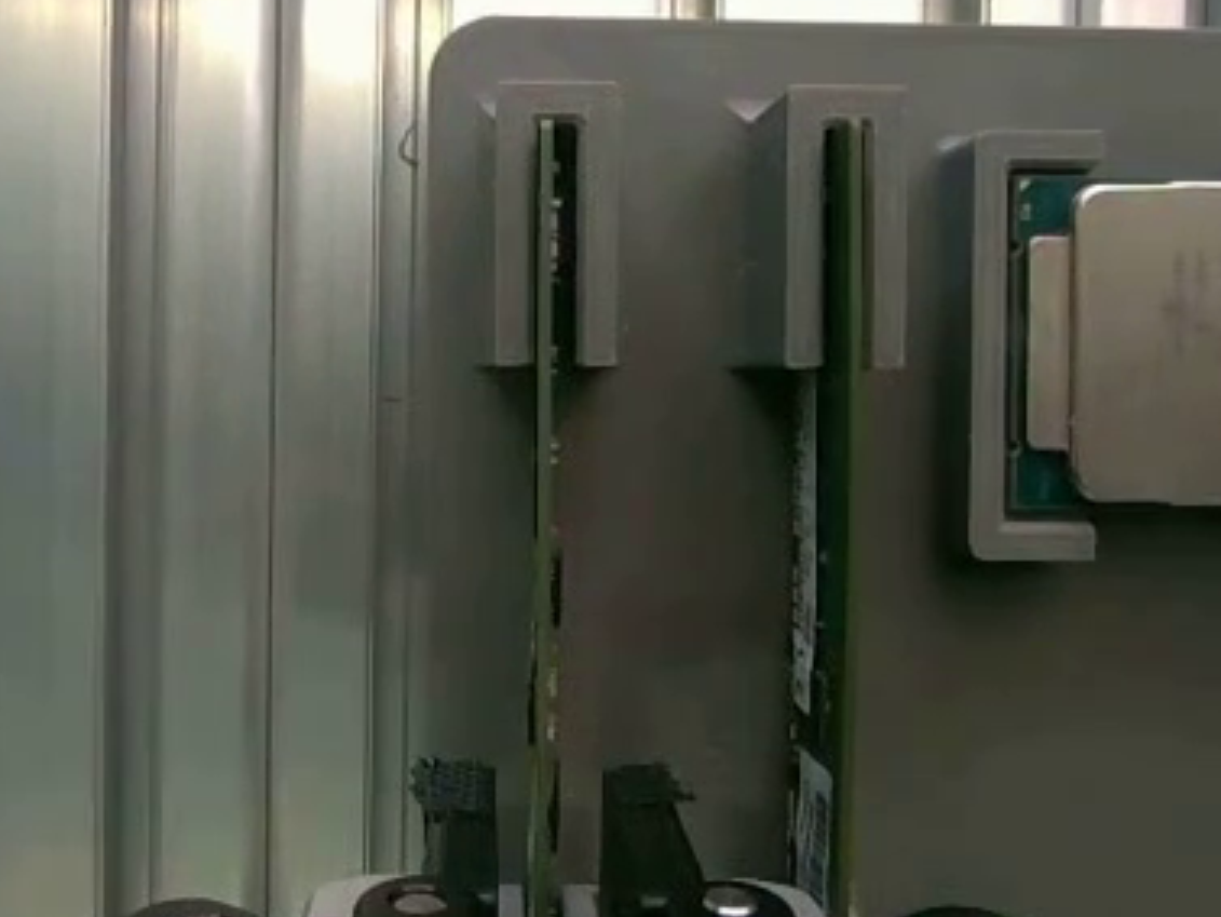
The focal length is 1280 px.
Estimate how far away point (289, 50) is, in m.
0.19
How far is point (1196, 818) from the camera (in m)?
0.18
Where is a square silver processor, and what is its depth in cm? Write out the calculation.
Pixel: (1216, 290)
Edges: (1211, 186), (1211, 503)
Apparent span = 503 - 186 = 317 px
Physical span ~ 4.2 cm
Depth = focal length * physical span / apparent span = 1280 * 4.2 / 317 = 17.0 cm
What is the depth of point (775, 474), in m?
0.18
